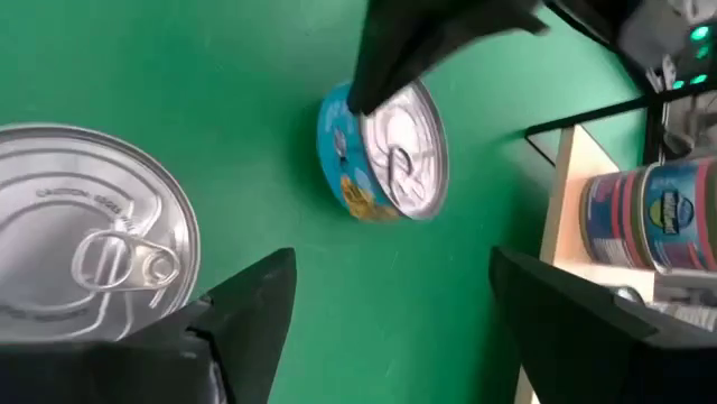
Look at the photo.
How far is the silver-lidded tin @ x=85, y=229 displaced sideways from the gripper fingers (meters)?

The horizontal offset in the image from the tool tip to the silver-lidded tin @ x=85, y=229 is 0.108 meters left.

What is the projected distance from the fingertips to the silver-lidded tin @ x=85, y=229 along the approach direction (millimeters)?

The remaining forward travel before the fingers are even with the silver-lidded tin @ x=85, y=229 is 22 millimeters.

